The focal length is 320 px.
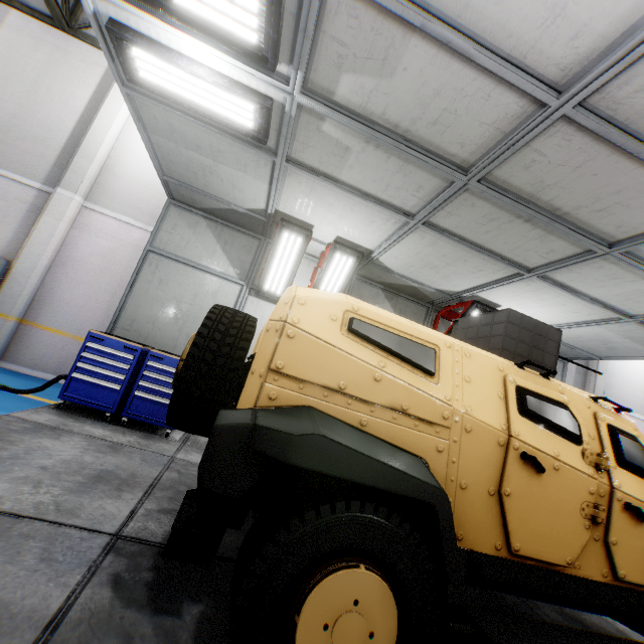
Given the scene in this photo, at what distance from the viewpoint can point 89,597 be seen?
176 cm

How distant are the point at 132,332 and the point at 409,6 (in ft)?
19.5

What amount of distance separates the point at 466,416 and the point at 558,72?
98.5 inches

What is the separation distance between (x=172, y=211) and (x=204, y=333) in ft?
16.8

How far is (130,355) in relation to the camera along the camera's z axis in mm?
4988

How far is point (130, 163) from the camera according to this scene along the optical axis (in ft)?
26.5

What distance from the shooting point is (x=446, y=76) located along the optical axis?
2.55 metres

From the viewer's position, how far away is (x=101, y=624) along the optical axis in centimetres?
162

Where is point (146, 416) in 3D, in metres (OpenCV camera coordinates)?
(-2.71, 1.45, 4.96)

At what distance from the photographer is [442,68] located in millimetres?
2506

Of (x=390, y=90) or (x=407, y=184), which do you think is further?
(x=407, y=184)

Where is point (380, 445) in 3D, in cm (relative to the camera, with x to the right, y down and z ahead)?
(33, 69, 179)

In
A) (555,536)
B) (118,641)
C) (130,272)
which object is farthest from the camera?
(130,272)

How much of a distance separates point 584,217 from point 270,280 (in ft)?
15.4

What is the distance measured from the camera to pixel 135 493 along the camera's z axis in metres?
3.02

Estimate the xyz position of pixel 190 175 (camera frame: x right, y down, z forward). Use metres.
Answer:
(-2.15, -2.40, 5.28)

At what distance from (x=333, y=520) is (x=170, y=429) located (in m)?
4.31

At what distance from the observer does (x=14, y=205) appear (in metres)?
7.35

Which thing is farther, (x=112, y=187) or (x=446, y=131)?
(x=112, y=187)

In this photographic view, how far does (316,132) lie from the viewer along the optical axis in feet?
11.6

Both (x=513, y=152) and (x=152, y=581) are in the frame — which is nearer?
(x=152, y=581)

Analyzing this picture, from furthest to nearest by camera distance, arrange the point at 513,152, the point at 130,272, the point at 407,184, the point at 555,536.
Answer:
1. the point at 130,272
2. the point at 407,184
3. the point at 513,152
4. the point at 555,536

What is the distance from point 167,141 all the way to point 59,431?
160 inches
